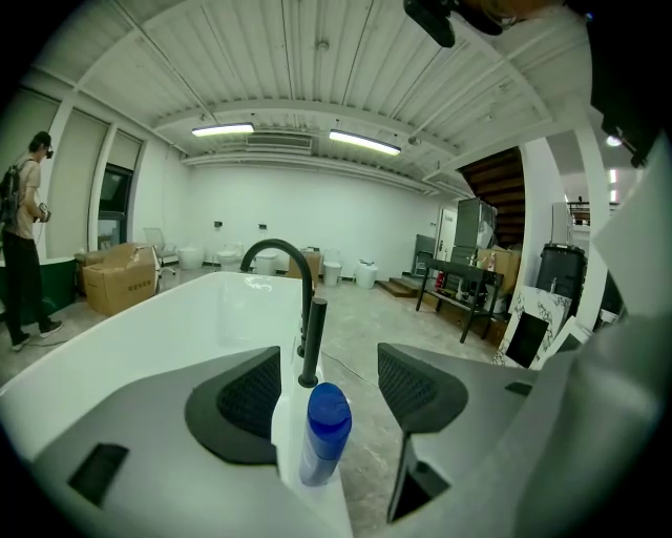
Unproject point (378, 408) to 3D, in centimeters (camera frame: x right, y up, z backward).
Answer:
(26.0, -77.7, -71.0)

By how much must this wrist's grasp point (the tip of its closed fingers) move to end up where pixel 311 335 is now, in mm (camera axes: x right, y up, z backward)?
(-45, -61, -155)

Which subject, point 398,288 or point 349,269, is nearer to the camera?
point 398,288

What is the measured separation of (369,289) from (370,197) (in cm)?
213.0

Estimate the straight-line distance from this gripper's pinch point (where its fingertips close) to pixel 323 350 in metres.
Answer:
1.251

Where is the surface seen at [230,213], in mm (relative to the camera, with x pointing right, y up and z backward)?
(-2322, 1303, -3133)

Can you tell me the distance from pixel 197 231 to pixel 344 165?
144.70 inches

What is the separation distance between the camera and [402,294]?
116.47 inches

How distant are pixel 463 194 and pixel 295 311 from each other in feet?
14.772

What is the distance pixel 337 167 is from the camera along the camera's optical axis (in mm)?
2927

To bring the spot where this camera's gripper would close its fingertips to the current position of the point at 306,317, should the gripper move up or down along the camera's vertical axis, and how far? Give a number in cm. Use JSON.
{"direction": "down", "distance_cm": 5.7}

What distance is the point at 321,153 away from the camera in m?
3.131

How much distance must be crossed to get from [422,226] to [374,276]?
1.967 metres

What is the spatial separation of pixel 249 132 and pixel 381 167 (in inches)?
114.75

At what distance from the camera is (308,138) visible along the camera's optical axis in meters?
2.341

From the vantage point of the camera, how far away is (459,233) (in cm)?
225.7

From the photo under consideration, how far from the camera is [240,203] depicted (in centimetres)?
313.3

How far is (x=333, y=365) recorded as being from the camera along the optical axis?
1.051 metres

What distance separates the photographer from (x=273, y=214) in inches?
128.78

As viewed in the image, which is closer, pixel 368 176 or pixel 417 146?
pixel 417 146

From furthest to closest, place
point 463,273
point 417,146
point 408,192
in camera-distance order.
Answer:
point 408,192, point 417,146, point 463,273

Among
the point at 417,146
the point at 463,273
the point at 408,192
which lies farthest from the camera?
the point at 408,192

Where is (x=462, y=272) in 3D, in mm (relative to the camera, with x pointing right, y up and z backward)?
(1472, -20, -1500)

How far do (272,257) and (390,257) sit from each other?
2.696m

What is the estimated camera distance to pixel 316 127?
2.210 meters

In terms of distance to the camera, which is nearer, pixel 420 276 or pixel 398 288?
pixel 398 288

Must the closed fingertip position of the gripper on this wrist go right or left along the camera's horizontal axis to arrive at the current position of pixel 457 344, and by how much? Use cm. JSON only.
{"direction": "right", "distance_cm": 135.1}
